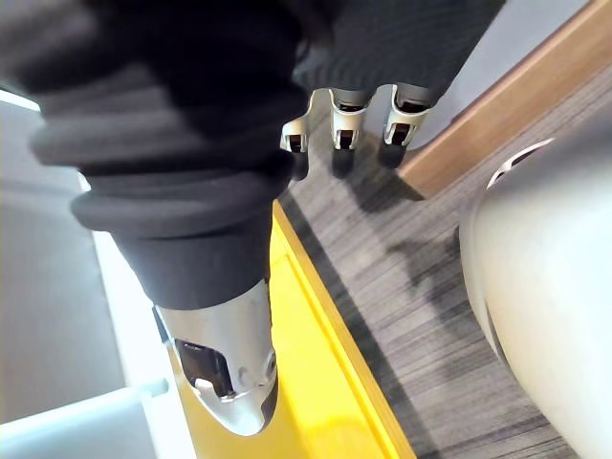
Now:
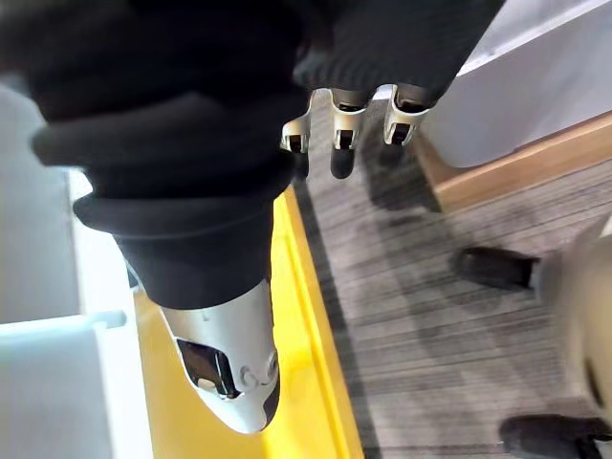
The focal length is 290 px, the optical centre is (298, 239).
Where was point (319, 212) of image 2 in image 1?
[319, 233]
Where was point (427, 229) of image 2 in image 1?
[418, 218]
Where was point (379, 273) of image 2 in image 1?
[386, 272]
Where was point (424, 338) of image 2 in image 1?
[447, 322]
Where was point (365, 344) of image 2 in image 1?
[394, 345]
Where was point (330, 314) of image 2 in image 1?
[350, 325]
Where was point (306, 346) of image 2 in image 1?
[326, 350]
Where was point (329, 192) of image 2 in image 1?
[322, 213]
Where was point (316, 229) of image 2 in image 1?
[319, 249]
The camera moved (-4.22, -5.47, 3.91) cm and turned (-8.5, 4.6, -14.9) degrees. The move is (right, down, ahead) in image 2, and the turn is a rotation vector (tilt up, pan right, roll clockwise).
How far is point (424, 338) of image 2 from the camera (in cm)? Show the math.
Match in image 1: (447, 322)
Lens distortion: small
Without the rotation = (447, 322) rotated by (8.5, -4.6, 14.9) degrees = (395, 305)
Disparity in y = 305 - 338 = -33 px
Pixels from centre = 305 - 239 = 66 px
Depth = (focal length × move down - pixels from centre × move ahead) / disparity = (290 × (-5.47) - 66 × 3.91) / (-33) = (-1586.3 - 258.06) / (-33) = -1844.36 / (-33) = 55.9 cm
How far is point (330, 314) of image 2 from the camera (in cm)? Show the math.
Match in image 1: (350, 325)
Lens distortion: small
Without the rotation = (350, 325) rotated by (8.5, -4.6, 14.9) degrees = (308, 287)
Disparity in y = 287 - 314 = -27 px
Pixels from centre = 287 - 239 = 48 px
Depth = (focal length × move down - pixels from centre × move ahead) / disparity = (290 × (-5.47) - 48 × 3.91) / (-27) = (-1586.3 - 187.68) / (-27) = -1773.98 / (-27) = 65.7 cm
